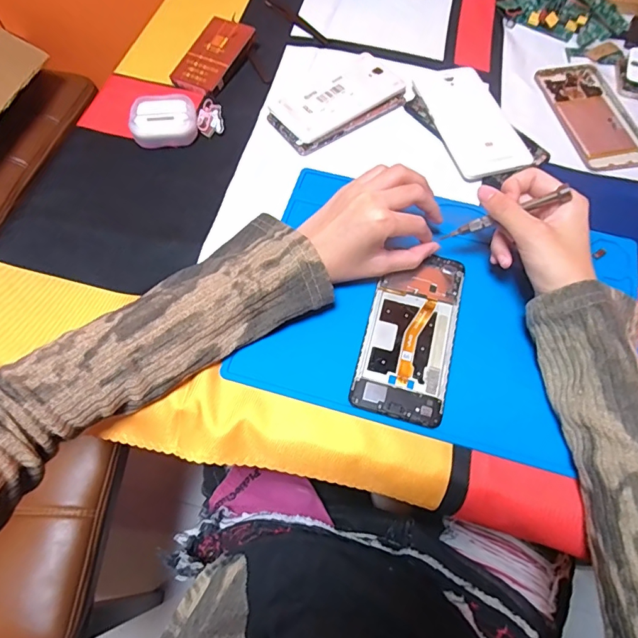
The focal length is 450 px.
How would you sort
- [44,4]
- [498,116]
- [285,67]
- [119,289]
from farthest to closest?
1. [44,4]
2. [285,67]
3. [498,116]
4. [119,289]

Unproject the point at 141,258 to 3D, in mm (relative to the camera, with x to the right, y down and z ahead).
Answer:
(-162, -55, 407)

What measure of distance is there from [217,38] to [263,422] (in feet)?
1.447

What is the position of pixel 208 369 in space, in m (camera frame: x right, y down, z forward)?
(-0.087, 0.039, 0.351)

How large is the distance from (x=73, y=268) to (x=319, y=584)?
1.120ft

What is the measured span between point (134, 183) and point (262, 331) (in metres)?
0.218

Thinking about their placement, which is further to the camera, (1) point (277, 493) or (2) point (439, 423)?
(1) point (277, 493)

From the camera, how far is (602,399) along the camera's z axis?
0.298 metres

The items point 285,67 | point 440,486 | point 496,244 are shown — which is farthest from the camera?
point 285,67

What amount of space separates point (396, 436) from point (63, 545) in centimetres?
50.4

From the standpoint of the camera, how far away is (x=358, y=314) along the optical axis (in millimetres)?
375

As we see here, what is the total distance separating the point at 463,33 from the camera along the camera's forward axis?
0.554 metres

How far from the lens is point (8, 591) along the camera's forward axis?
0.558 m

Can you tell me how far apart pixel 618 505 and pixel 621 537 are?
0.059 feet

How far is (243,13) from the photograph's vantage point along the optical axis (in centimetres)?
57.2

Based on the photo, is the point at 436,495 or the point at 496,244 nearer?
the point at 436,495

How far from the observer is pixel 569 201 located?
32.8 cm

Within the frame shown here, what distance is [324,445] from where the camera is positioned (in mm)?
334

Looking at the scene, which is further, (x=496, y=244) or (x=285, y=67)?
(x=285, y=67)

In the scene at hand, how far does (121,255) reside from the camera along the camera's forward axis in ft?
1.342

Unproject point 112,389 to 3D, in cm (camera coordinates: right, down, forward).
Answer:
(-14.6, 5.0, 31.4)

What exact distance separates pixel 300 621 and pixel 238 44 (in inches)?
22.50

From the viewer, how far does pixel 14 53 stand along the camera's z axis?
2.713 feet
